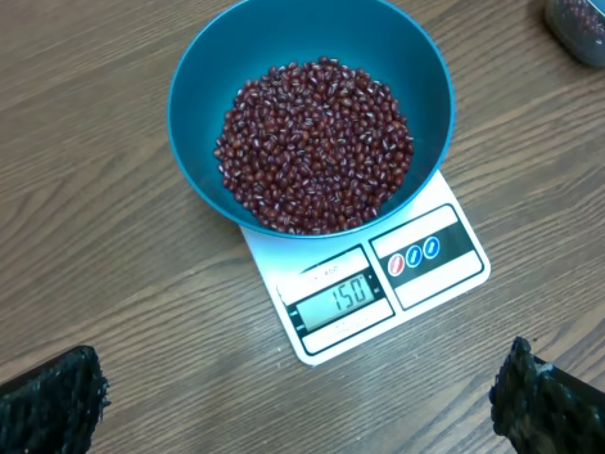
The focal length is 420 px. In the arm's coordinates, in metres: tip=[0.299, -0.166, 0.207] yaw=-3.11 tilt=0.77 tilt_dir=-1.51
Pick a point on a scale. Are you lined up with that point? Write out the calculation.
Scale: pixel (352, 282)
Where the gripper would land if lowered vertically: (313, 364)
Offset right in the image ≈ 0.028 m
Offset up in the image ≈ 0.056 m
Image right, in the arm's axes = (cos(yaw), sin(yaw)) = (cos(-3.11), sin(-3.11)) = (-1.000, -0.032)
Image up, in the arm's axes = (-sin(yaw), cos(yaw)) = (0.032, -1.000)
Move = offset right × image right + offset up × image up = 0.028 × (-1.000, -0.032) + 0.056 × (0.032, -1.000) = (-0.026, -0.057) m
Target = tip + move = (0.299, -0.166) + (-0.026, -0.057) = (0.273, -0.223) m
Length of the move = √((-0.026)² + (-0.057)²) = 0.063 m
Lined up (within 0.02 m)? 0.063 ≥ 0.02, so no
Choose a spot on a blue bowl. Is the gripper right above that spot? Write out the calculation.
Blue bowl: pixel (284, 27)
Where the gripper would land if lowered vertically: (313, 364)
Offset right in the image ≈ -0.019 m
Offset up in the image ≈ 0.221 m
Image right, in the arm's axes = (cos(yaw), sin(yaw)) = (cos(-3.11), sin(-3.11)) = (-1.000, -0.032)
Image up, in the arm's axes = (-sin(yaw), cos(yaw)) = (0.032, -1.000)
Move = offset right × image right + offset up × image up = -0.019 × (-1.000, -0.032) + 0.221 × (0.032, -1.000) = (0.026, -0.220) m
Target = tip + move = (0.299, -0.166) + (0.026, -0.220) = (0.325, -0.386) m
Length of the move = √(0.026² + (-0.220)²) = 0.222 m
Lined up (within 0.02 m)? 0.222 ≥ 0.02, so no
